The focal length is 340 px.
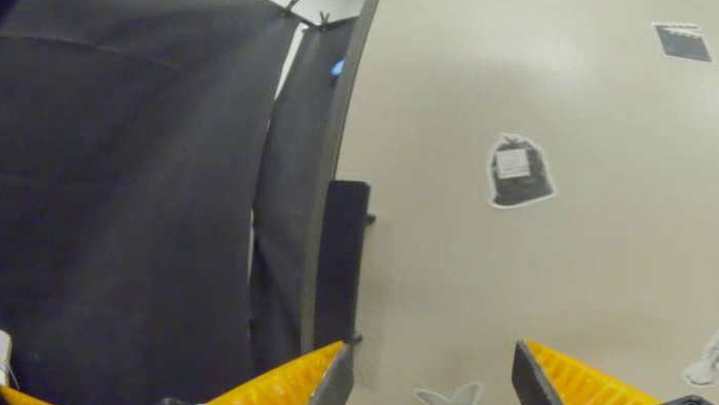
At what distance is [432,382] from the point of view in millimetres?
195

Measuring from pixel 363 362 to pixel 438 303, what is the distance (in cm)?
8.3

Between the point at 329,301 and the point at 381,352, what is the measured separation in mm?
63

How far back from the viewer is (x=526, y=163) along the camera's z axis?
185mm

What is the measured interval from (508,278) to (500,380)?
0.264 feet

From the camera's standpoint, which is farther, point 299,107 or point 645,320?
point 299,107

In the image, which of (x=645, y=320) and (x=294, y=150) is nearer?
(x=645, y=320)

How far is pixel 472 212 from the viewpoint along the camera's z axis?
0.199 m

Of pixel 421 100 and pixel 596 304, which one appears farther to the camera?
pixel 421 100

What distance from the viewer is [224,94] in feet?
3.004

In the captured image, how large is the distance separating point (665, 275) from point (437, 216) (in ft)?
0.511

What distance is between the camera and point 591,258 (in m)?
0.156

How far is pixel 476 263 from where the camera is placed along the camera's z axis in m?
0.193

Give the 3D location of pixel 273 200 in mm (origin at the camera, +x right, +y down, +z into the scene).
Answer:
(-260, -7, 972)

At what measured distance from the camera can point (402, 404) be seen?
0.204m

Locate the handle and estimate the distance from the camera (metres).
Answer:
(341, 262), 0.202 metres

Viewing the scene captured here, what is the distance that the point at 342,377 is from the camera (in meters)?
0.130

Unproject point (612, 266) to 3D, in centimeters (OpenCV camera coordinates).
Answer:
(14.5, 4.2, 14.8)
